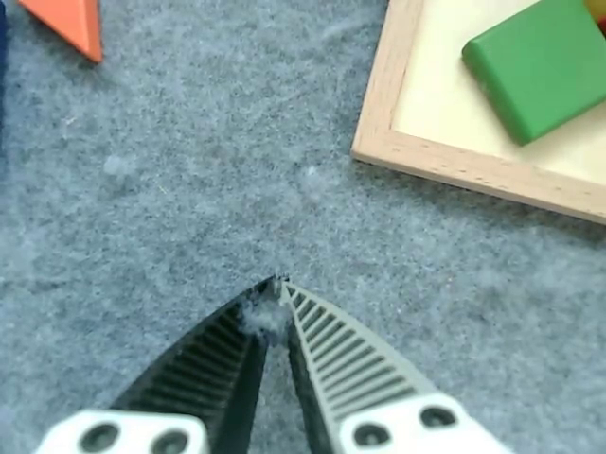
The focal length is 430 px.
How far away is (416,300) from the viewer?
0.428ft

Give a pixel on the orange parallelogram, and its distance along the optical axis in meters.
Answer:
(71, 23), 0.132 meters

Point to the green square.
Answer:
[540,61]

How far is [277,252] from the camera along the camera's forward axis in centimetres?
13.3

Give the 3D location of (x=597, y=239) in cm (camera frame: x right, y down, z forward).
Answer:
(8.9, 0.3, 13.0)

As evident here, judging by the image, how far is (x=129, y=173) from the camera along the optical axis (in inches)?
5.38

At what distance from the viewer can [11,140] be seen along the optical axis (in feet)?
0.46

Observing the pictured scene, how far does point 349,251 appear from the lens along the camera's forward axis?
13.2 cm

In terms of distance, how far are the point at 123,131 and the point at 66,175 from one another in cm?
2.3

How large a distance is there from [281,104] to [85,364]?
0.10 metres

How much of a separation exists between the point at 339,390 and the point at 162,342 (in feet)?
0.23

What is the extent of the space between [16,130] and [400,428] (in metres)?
0.14

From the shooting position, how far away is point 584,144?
13.0cm

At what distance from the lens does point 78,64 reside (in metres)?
0.14

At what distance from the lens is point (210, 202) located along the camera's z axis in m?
0.14

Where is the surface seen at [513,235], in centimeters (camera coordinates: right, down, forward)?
(6.4, 0.2, 13.1)
